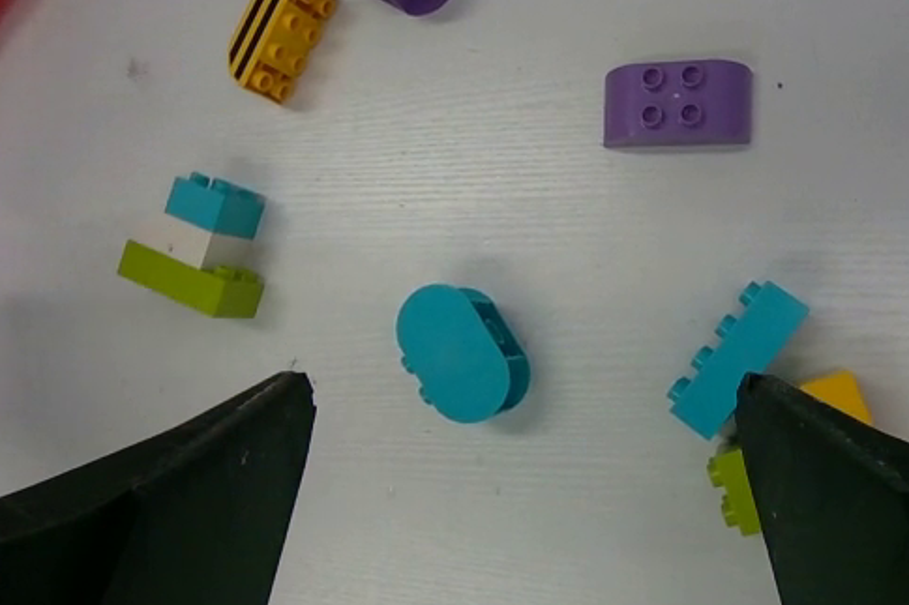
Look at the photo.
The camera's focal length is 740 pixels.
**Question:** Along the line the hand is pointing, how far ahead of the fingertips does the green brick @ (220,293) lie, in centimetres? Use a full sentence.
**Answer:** The fingertips would draw level with the green brick @ (220,293) after a forward move of 14.4 cm.

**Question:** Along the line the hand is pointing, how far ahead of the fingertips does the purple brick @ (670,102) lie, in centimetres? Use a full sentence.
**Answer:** The fingertips would draw level with the purple brick @ (670,102) after a forward move of 17.5 cm.

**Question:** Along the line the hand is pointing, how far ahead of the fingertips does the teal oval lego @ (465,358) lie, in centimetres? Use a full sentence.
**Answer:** The fingertips would draw level with the teal oval lego @ (465,358) after a forward move of 9.9 cm.

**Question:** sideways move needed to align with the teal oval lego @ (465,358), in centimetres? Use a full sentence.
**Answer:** Lining my fingers up with the teal oval lego @ (465,358) takes a sideways move of 2.4 cm to the left.

